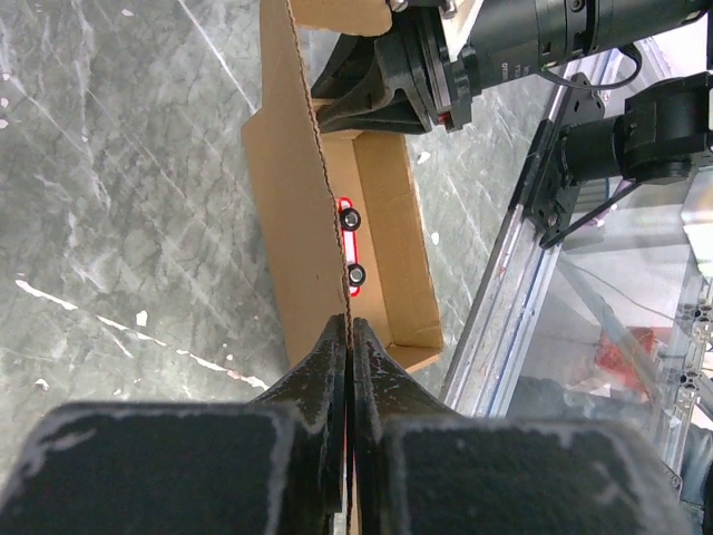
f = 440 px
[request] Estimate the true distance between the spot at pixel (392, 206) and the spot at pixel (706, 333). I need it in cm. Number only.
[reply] 78
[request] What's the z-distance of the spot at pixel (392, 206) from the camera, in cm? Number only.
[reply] 32
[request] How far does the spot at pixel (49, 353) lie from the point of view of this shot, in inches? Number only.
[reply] 9
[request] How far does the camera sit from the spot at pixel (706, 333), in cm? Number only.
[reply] 78
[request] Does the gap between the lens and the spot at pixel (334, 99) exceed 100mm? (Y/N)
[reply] Y
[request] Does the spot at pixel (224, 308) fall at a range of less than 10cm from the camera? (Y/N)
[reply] N
